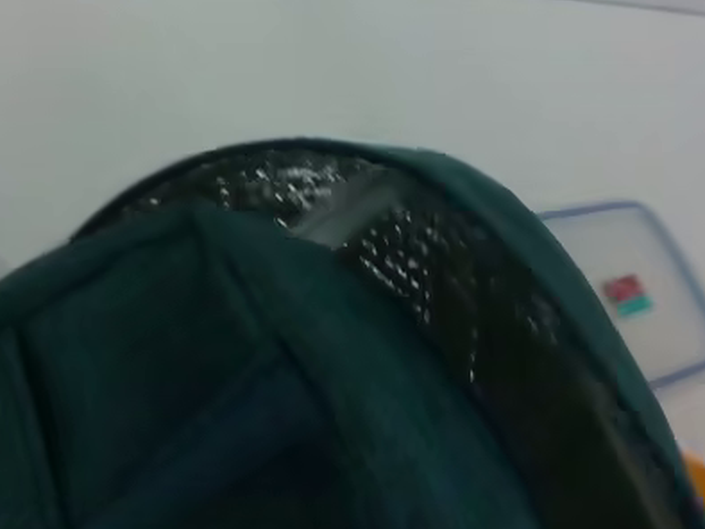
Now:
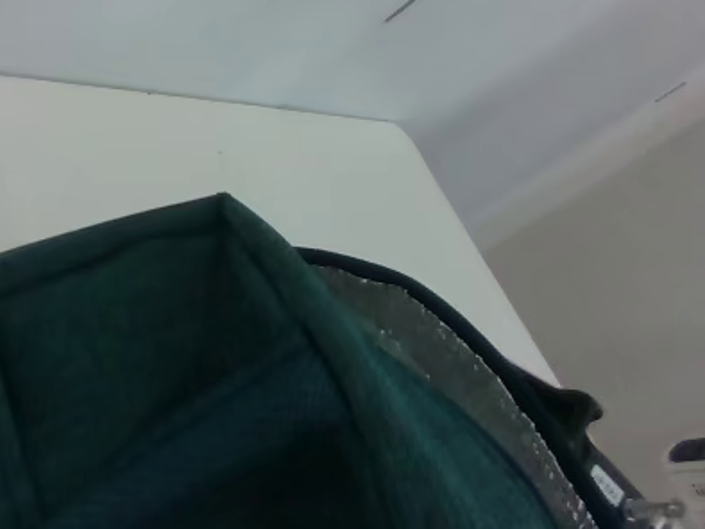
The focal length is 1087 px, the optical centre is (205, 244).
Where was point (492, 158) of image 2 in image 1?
out of view
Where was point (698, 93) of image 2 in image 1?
out of view
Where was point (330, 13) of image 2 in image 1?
out of view
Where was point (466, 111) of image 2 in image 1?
out of view
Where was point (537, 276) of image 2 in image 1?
out of view
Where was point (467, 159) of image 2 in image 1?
out of view
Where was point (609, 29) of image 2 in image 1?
out of view
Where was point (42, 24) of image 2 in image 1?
out of view
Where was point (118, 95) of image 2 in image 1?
out of view
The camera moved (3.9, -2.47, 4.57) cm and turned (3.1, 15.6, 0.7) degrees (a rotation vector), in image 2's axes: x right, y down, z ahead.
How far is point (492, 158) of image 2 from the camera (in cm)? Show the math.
Match in image 1: out of view, so can't triangulate
Depth ≈ 122.4 cm
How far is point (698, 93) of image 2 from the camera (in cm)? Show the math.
Match in image 1: out of view, so can't triangulate
Depth ≈ 138.0 cm
